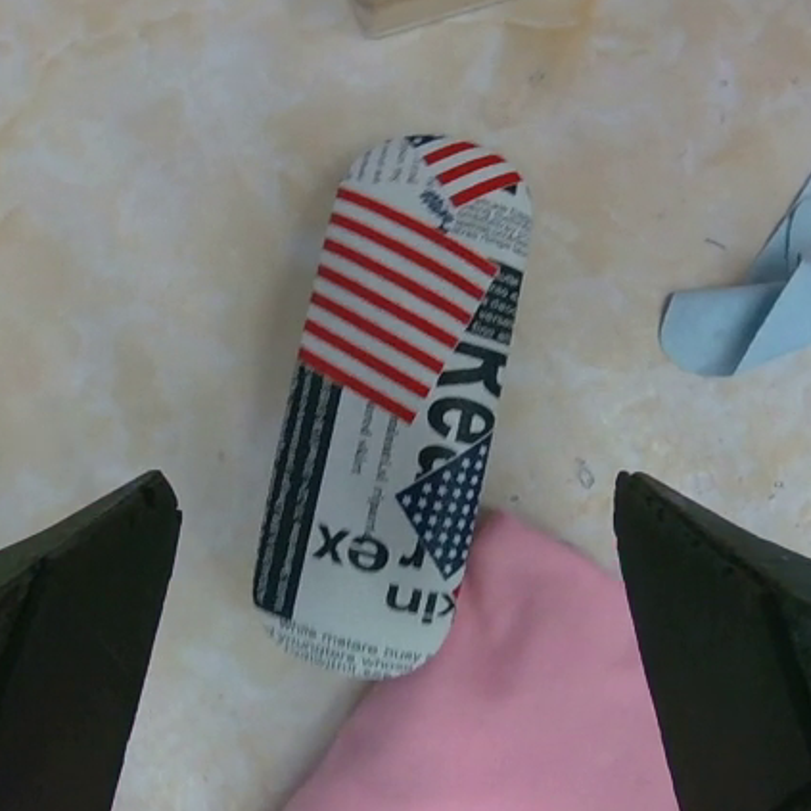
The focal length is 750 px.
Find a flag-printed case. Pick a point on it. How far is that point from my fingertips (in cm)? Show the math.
Where the fingertips would meet: pixel (396, 494), depth ≈ 14.9 cm
Flag-printed case: pixel (417, 282), depth ≈ 21.0 cm
Ahead = object depth - fingertip depth = 21.0 - 14.9 = 6.1 cm
Right of the fingertips ≈ 0.6 cm
Down from the fingertips ≈ -5.1 cm
Straight-line distance = √(ahead² + right² + down²) = √(6.1² + 0.6² + (-5.1)²) = 8.0 cm
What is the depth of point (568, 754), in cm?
22.2
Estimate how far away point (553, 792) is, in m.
0.220
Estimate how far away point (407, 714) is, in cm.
22.3
